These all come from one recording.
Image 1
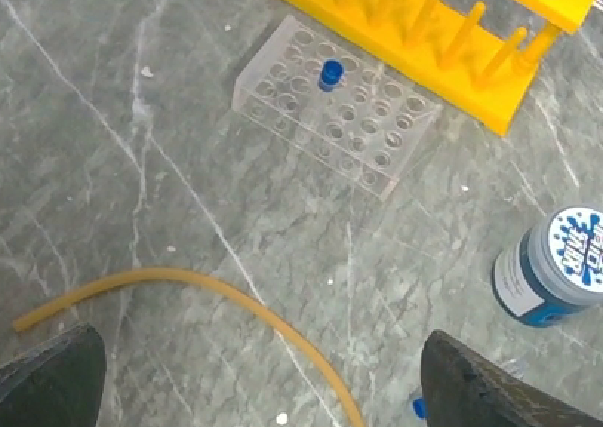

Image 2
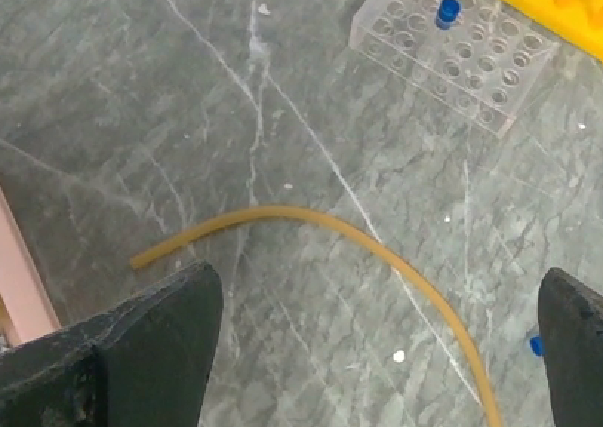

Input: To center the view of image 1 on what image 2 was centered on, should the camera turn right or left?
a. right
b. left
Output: b
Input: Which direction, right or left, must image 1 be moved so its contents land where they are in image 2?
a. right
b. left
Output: a
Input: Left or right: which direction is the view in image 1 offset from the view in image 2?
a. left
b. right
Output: b
